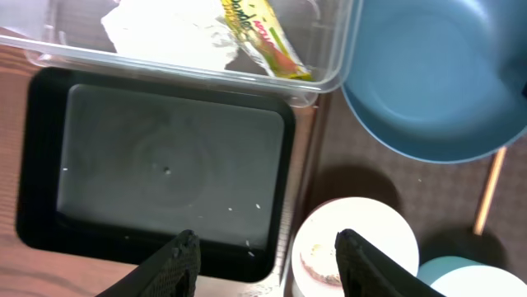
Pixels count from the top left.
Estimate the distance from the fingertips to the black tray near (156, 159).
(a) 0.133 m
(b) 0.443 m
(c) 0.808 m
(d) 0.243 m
d
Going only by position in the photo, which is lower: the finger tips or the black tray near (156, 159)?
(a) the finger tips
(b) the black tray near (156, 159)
a
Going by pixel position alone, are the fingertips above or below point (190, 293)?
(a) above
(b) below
a
